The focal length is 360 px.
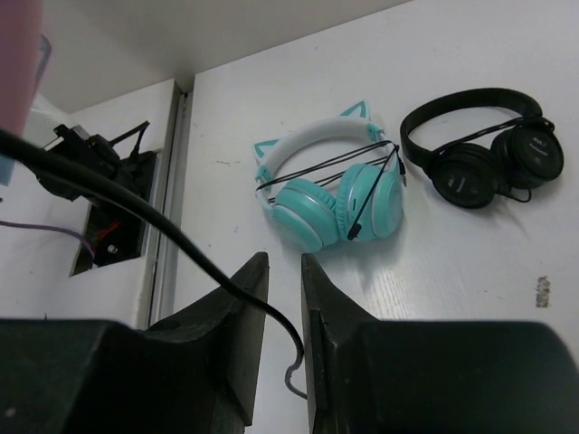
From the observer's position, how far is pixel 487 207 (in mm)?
381

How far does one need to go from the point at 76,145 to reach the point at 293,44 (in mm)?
417

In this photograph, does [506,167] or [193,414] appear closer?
[193,414]

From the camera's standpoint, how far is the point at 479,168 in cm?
33.9

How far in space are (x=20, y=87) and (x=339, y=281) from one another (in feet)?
1.018

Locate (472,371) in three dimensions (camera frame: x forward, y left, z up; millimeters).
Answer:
(31, -15, -14)

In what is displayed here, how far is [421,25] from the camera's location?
578 mm

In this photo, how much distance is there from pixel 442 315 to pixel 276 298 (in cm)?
17.1

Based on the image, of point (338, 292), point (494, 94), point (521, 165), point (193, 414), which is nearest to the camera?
point (193, 414)

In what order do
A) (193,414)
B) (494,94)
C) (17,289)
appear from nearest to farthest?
(193,414) → (494,94) → (17,289)

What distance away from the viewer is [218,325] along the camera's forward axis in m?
0.074

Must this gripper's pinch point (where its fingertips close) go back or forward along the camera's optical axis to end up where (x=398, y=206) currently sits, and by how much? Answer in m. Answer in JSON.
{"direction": "forward", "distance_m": 0.223}

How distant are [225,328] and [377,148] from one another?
1.329 ft

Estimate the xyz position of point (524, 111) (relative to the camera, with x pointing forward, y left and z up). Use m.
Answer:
(0.409, -0.264, 0.120)

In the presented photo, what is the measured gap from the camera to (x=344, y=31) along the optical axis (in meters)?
0.630

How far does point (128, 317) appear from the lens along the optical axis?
0.425m

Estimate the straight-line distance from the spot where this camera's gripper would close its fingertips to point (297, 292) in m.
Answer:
0.250

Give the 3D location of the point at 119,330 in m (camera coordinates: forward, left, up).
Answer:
(0.034, 0.017, -0.011)

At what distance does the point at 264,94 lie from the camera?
59.5 cm

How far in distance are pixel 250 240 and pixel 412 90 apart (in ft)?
1.023

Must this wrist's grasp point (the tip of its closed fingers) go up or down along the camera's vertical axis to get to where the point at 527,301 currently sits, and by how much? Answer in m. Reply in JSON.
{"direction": "down", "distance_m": 0.061}

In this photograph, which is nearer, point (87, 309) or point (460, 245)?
point (460, 245)

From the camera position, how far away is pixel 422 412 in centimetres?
2.9

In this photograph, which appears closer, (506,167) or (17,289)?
(506,167)

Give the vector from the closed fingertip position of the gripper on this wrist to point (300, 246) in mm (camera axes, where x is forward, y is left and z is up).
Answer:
(235, -9, -15)

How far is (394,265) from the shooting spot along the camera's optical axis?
37.6 centimetres

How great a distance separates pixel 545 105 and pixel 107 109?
74.2 centimetres
